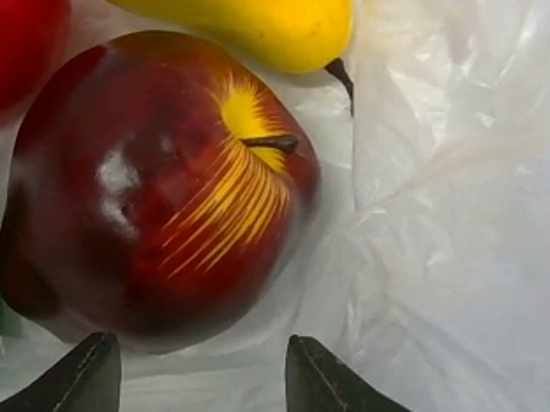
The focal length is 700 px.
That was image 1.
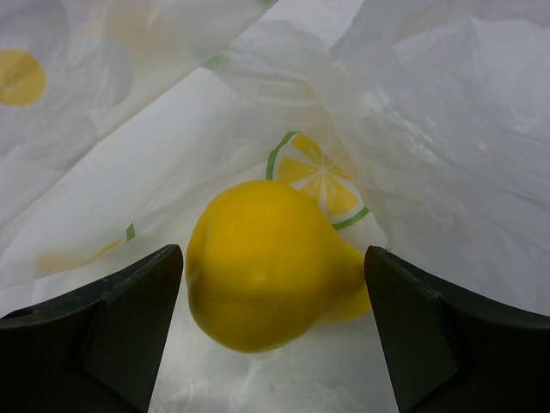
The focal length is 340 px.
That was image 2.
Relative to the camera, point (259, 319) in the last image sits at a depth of 12.2 centimeters.
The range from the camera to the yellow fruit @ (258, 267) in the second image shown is 12.2 centimeters.
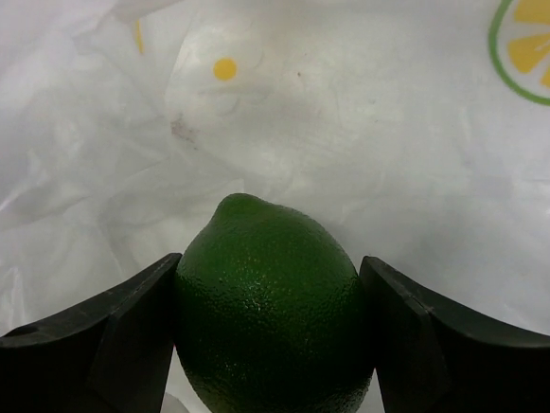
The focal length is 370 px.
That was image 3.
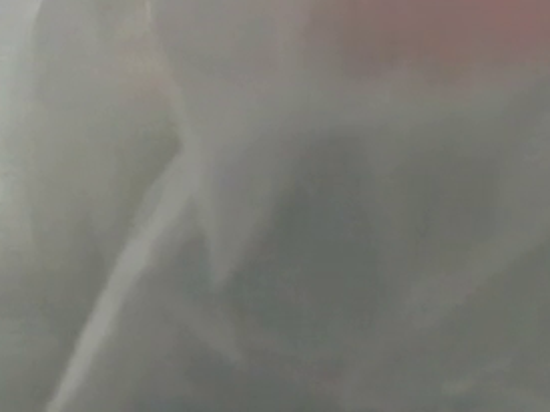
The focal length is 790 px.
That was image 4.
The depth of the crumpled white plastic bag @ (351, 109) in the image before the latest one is 17.4 centimeters.
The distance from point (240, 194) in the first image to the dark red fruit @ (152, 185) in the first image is 2.1 centimeters.
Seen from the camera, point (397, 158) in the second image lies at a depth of 18.1 centimeters.
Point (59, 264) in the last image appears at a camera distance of 19.9 centimeters.
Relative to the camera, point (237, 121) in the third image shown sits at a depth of 18.0 centimeters.
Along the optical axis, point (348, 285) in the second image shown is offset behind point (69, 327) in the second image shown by 7.7 centimeters.
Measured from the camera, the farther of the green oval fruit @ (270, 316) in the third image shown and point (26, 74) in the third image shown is point (26, 74) in the third image shown.
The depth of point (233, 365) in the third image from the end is 18.2 centimeters.
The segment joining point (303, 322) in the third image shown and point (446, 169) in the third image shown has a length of 10.9 centimeters.
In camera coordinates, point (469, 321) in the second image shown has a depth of 6.9 centimeters.
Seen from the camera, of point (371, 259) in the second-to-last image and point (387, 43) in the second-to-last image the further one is point (387, 43) in the second-to-last image.
